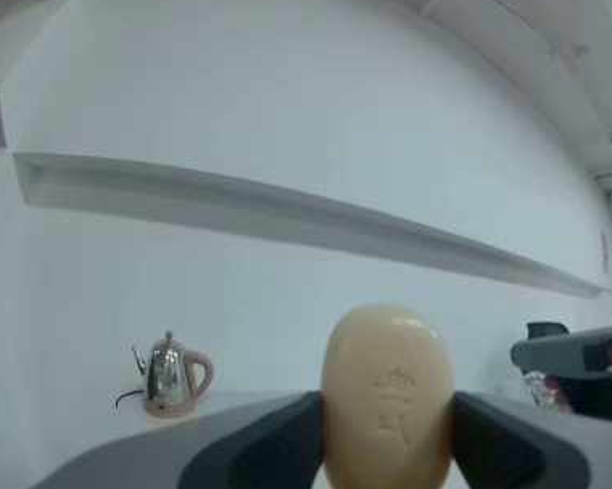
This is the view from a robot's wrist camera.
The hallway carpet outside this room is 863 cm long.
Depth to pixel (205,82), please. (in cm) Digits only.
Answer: 77.9
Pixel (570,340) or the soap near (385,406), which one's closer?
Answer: soap near (385,406)
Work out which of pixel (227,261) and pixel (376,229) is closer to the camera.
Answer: pixel (227,261)
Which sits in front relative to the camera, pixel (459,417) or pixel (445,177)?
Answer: pixel (459,417)
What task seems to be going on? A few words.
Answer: Picking up or moving a soap-like bar
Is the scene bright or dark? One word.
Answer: Bright
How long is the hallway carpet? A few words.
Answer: 863 cm
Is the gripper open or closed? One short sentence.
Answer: It is closed around a pale, rounded bar.
